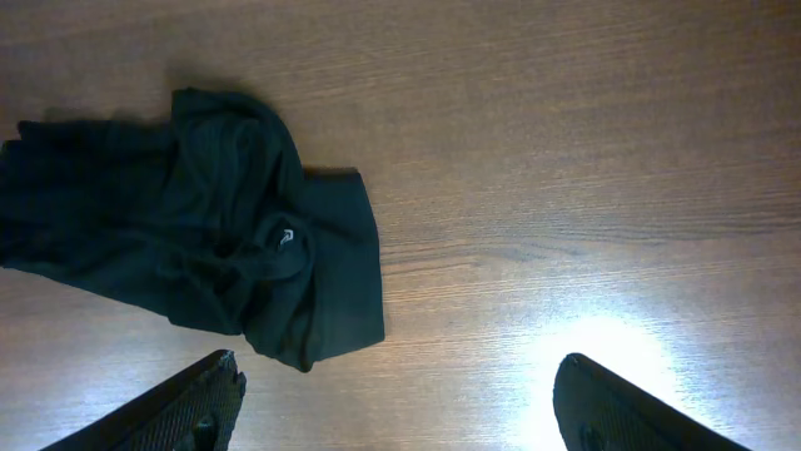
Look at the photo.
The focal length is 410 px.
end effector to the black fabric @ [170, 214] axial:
27 cm
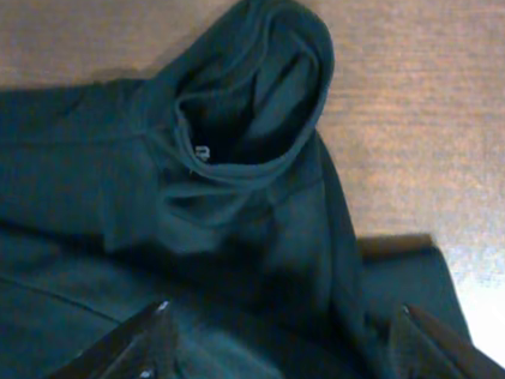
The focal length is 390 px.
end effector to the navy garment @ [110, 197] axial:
18 cm
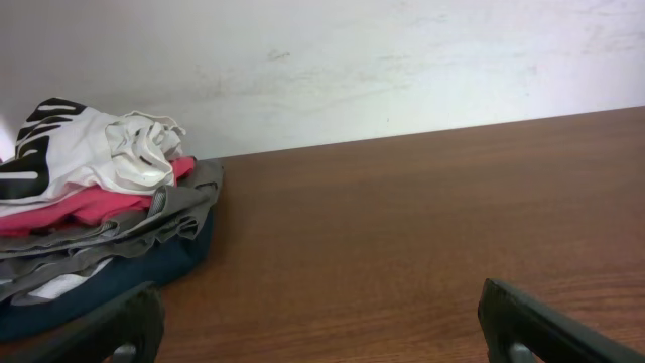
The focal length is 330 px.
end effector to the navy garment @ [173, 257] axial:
19 cm
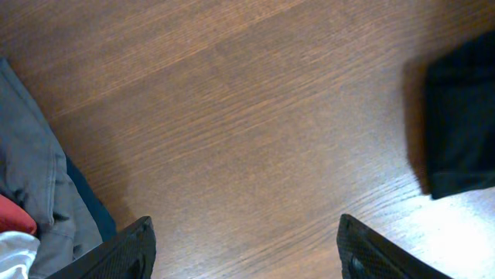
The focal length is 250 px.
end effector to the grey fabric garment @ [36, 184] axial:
12 cm
